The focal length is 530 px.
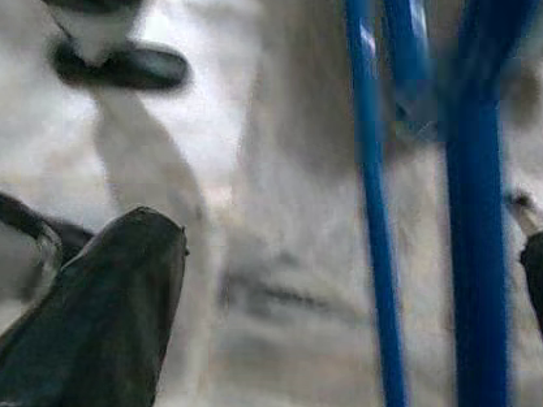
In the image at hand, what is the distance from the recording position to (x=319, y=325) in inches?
31.10

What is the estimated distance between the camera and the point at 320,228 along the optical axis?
0.81 meters

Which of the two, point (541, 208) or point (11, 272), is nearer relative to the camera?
point (11, 272)

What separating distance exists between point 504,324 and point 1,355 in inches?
3.02

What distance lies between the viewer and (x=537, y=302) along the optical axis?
94 millimetres

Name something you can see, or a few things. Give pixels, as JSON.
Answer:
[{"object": "blue bars", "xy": [477, 238]}]

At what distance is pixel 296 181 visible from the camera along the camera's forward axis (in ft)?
2.65

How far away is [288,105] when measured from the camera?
0.82m

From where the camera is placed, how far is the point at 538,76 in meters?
0.91

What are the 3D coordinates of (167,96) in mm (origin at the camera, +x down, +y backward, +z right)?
(-154, -788, -149)

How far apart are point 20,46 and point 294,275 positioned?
0.50 m

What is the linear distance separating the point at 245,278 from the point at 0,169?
0.36 m

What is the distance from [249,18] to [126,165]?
0.29 m

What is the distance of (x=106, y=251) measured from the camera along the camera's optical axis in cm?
7.9

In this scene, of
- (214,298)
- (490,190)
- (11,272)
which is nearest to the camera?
(490,190)

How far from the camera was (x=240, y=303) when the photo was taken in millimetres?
774

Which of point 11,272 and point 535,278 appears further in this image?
point 11,272

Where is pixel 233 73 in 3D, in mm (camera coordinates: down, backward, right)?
(-194, -810, -56)
